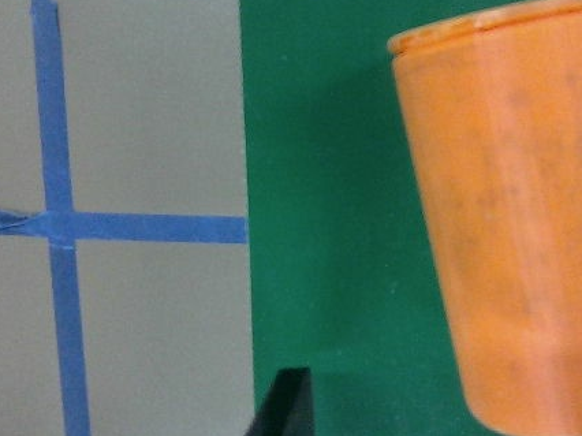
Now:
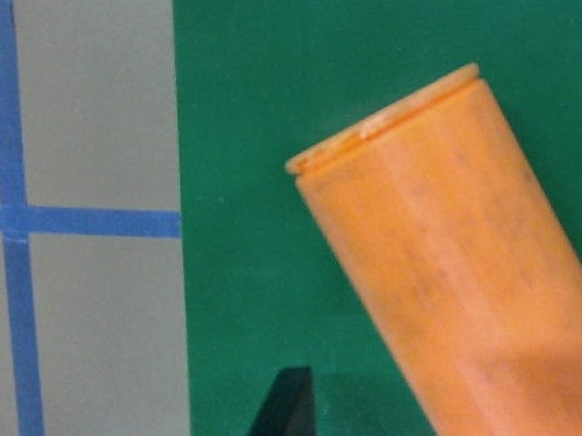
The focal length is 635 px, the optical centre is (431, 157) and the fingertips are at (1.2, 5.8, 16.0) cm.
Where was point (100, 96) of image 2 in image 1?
[147, 99]
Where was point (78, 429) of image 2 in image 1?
out of view
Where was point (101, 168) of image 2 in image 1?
[149, 173]
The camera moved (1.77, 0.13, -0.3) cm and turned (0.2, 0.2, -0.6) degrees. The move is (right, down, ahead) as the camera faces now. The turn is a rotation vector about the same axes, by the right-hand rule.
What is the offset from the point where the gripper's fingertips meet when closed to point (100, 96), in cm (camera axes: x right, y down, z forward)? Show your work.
Match in image 1: (147, 99)
Lens distortion: small
Corrected for the turn = (147, 99) rotated by (-0.2, -0.2, 0.6) degrees = (145, 98)
Disparity in x = 145 - 100 = 45 px
Pixels from centre = 145 - 431 = -286 px
Depth = (focal length × move right - pixels from centre × move ahead) / disparity = (635 × 1.77 - (-286) × (-0.3)) / 45 = (1123.95 - 85.8) / 45 = 1038.15 / 45 = 23.1 cm
Right of the camera = (x - centre x) × depth / focal length = (100 - 431) × 23.1 / 635 = -12.0 cm
Down from the camera = (y - centre y) × depth / focal length = (96 - 157) × 23.1 / 635 = -2.2 cm
Offset = (right, down, depth) - fingertips = (-12.0, -2.2, 23.1) - (1.2, 5.8, 16.0) = (-13.2, -8.0, 7.1) cm
Between the fingers? no
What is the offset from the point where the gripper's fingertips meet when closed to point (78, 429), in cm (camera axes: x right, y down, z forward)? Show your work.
Match in image 1: out of view, so can't triangulate
Depth ≈ 24.3 cm
Right of the camera = (x - centre x) × depth / focal length = (78 - 431) × 24.3 / 635 = -13.5 cm
Down from the camera = (y - centre y) × depth / focal length = (429 - 157) × 24.3 / 635 = 10.4 cm
Offset = (right, down, depth) - fingertips = (-13.5, 10.4, 24.3) - (1.2, 5.8, 16.0) = (-14.7, 4.6, 8.3) cm
Between the fingers? no
